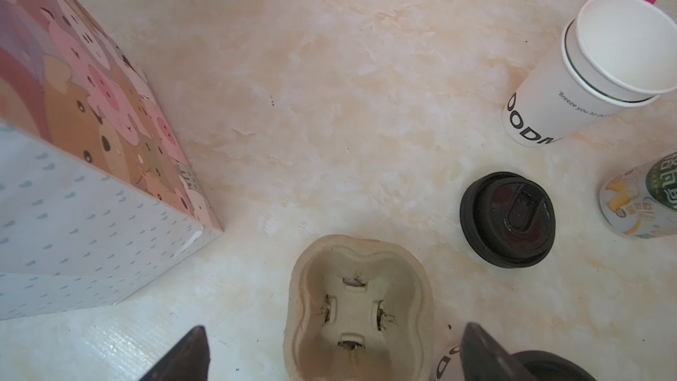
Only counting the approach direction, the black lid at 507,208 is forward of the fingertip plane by 18 centimeters.
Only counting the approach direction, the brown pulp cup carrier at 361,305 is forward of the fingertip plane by 12 centimeters.
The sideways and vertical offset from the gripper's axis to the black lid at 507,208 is 17 centimeters right and 7 centimeters down.
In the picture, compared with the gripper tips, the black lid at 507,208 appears higher.
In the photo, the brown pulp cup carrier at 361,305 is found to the right of the gripper.
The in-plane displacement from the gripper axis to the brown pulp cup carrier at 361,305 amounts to 3 centimeters right and 12 centimeters down.
